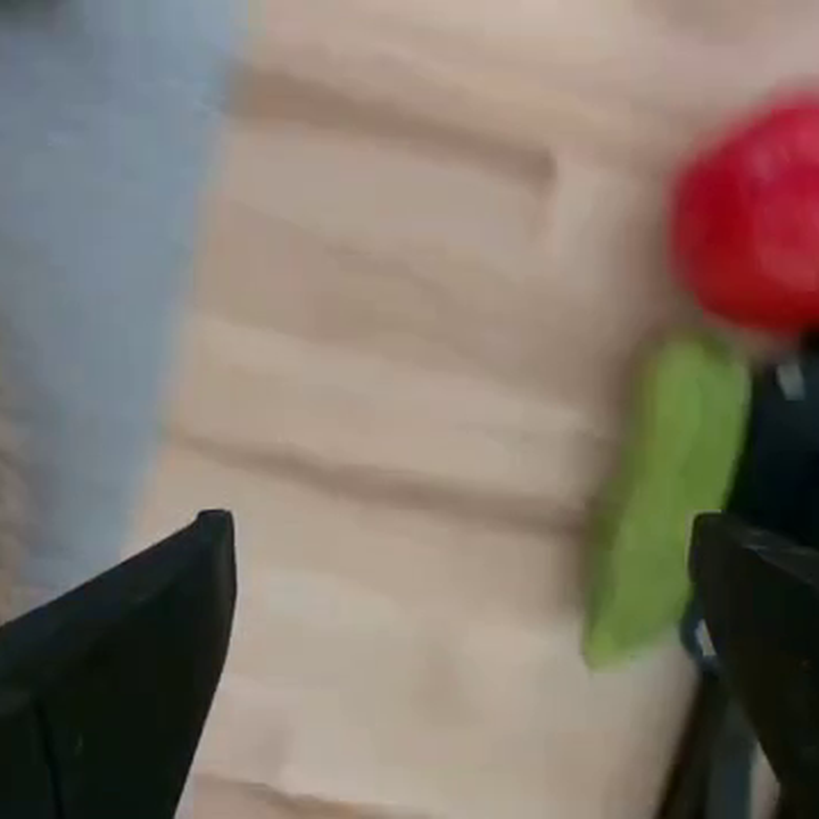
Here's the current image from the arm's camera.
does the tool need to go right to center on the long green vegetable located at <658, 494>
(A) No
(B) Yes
(B)
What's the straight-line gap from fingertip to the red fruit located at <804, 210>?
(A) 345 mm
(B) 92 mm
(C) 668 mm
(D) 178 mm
(D)
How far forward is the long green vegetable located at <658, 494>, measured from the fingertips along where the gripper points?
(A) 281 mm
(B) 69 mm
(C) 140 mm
(C)
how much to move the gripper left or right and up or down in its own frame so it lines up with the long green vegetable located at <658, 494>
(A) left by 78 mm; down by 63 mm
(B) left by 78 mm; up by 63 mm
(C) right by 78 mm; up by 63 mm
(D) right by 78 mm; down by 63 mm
(D)
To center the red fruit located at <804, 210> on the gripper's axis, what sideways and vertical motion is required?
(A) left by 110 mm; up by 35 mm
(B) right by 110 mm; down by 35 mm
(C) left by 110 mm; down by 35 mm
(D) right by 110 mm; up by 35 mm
(D)
